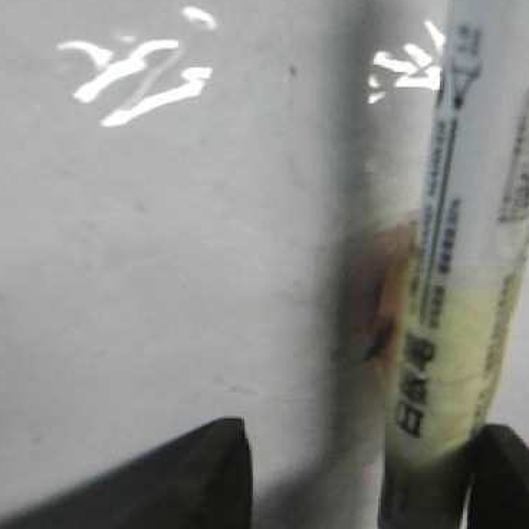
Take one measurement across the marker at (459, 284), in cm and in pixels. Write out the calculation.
Physical size: about 1.5 cm
Edge pixels: (408, 275), (517, 296)
Size in the image = sqrt((517 - 408)^2 + (296 - 275)^2) = 111 px
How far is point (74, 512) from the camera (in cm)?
10.3
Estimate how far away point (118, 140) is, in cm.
8.8
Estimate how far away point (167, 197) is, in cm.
9.4
